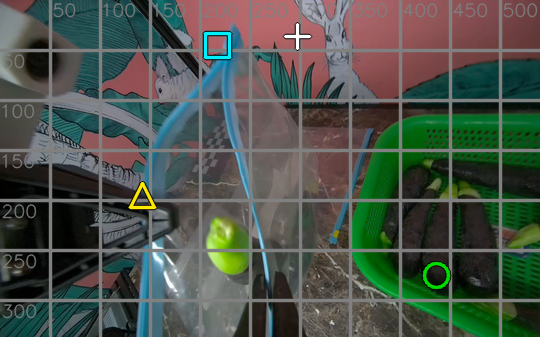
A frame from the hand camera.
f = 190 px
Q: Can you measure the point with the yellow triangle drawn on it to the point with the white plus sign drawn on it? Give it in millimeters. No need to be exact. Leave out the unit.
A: 496
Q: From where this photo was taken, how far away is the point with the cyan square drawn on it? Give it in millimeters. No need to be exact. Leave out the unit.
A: 604
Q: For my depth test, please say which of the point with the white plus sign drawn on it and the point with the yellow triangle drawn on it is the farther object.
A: point with the white plus sign drawn on it
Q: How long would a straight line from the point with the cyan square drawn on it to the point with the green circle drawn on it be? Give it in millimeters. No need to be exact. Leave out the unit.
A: 731
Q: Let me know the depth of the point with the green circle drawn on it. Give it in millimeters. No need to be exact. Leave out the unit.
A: 257
